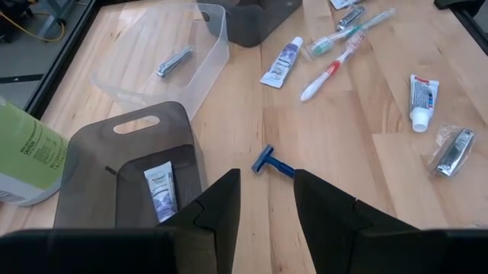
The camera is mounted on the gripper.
camera depth of the white tube: 29.2cm
the white tube side-to-side offset from the gripper axis: left 11.1cm
wrist frame vert delta from the gripper's centerline to the white tube: down 10.2cm
